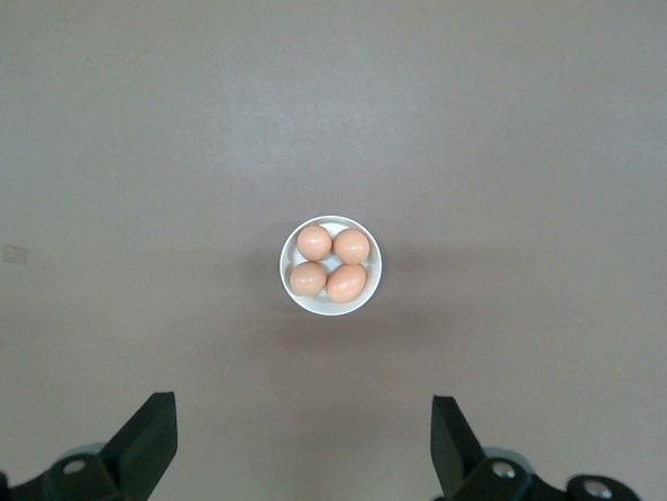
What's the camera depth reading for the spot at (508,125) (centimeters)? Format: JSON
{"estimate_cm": 53.5}
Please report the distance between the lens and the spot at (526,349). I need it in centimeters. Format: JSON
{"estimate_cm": 58.2}
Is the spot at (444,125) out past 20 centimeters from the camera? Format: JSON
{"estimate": true}
